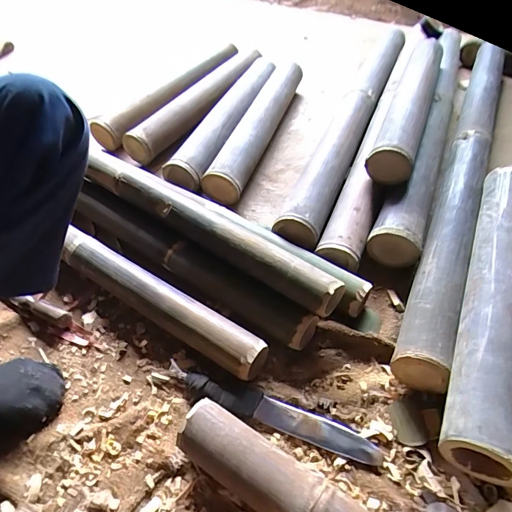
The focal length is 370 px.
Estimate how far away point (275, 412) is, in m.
0.469
